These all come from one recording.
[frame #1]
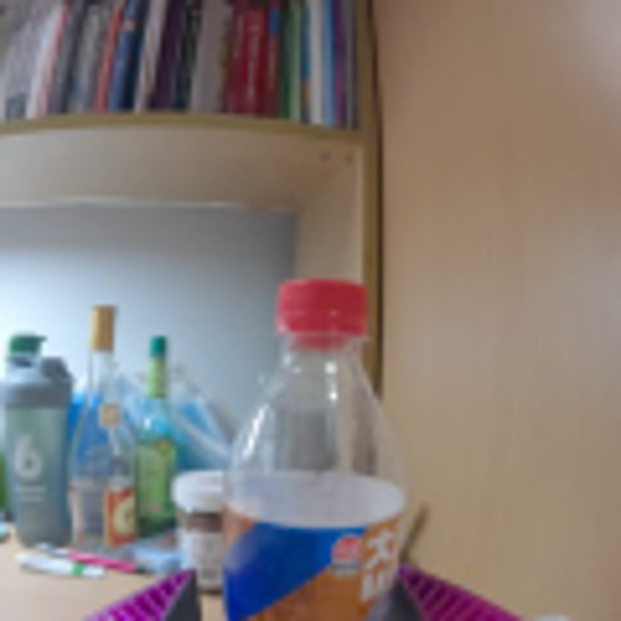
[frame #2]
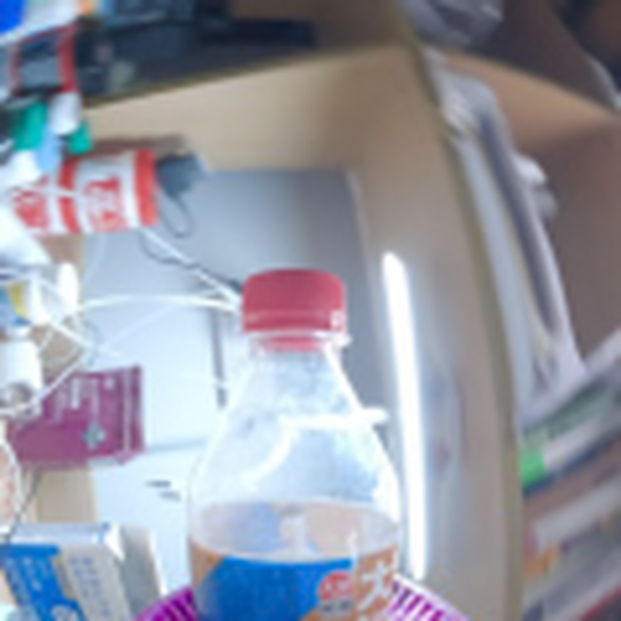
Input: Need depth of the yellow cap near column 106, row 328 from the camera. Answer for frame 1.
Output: ~456 mm.
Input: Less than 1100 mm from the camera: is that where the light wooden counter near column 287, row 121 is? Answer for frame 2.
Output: Yes.
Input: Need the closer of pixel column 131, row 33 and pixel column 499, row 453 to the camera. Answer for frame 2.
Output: Pixel column 499, row 453.
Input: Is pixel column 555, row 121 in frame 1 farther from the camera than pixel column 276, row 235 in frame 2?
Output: No.
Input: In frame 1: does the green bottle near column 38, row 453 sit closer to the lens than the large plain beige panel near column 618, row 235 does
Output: No.
